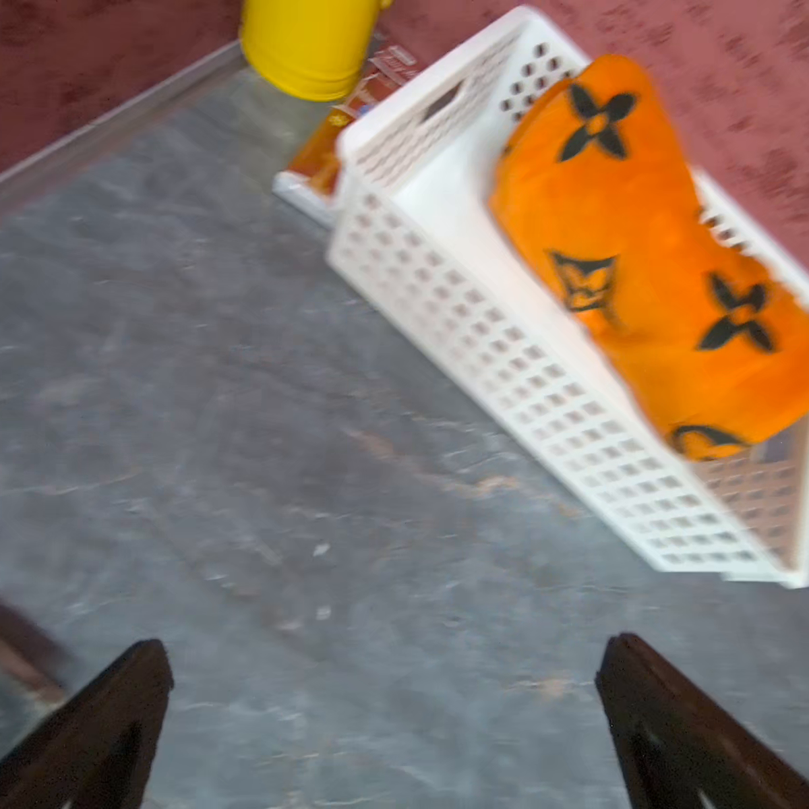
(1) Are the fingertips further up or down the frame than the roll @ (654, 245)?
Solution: Down
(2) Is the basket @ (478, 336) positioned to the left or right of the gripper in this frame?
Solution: Right
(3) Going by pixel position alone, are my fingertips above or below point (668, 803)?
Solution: Above
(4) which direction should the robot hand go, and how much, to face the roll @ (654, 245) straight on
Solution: 16.7 centimetres to the right; 4.2 centimetres up
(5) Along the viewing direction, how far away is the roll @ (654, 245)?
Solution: 28.2 centimetres
